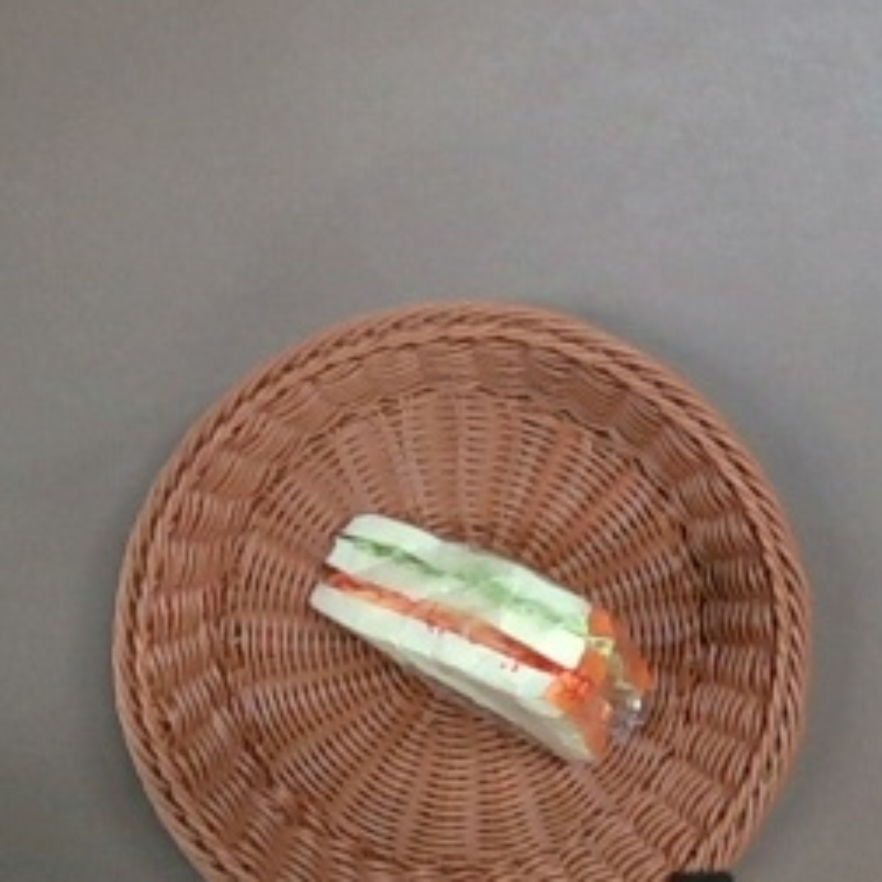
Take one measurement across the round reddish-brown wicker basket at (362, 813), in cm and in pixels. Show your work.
Physical span: about 29.1 cm
Edges: (201, 866), (722, 420)
Span in the image = sqrt((722 - 201)^2 + (866 - 420)^2) = 686 px
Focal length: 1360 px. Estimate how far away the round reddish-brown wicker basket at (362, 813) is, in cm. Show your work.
Depth = focal length * physical span / span in the image = 1360 * 29.1 / 686 = 57.7 cm
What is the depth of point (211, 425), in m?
0.568
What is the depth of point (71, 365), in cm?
61.9
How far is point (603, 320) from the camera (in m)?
0.620
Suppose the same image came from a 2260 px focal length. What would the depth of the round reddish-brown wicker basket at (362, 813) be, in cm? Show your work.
Depth = focal length * physical span / span in the image = 2260 * 29.1 / 686 = 95.9 cm
